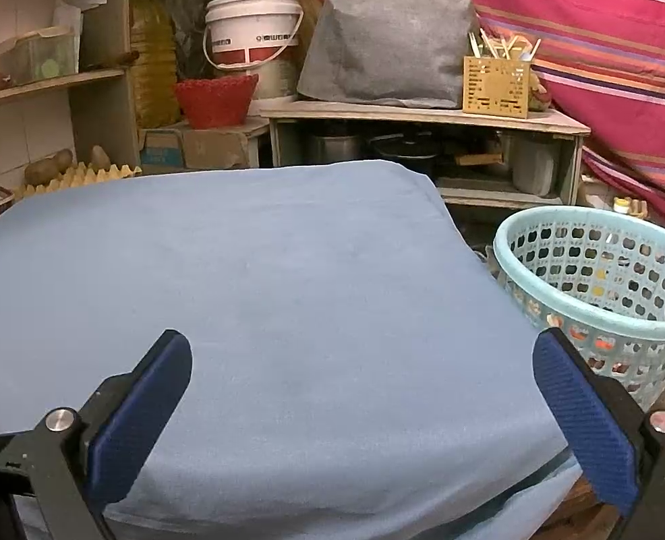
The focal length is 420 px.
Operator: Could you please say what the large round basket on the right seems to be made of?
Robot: It seems to be made of plastic.
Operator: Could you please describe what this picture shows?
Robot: A gripper's two dark blue-padded fingers are seen in front of a cloth-covered surface in a cluttered room with shelves, containers and a perforated basket.
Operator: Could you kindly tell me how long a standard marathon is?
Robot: A standard marathon is about 42.195 kilometres long.
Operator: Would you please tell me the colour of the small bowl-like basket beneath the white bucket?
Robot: It is red.
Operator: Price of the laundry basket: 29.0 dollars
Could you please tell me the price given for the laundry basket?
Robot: 29.0 dollars
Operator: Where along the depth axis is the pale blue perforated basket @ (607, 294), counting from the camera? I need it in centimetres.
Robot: Approximately 44.9 cm
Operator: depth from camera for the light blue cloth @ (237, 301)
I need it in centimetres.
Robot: Approximately 34.1 cm
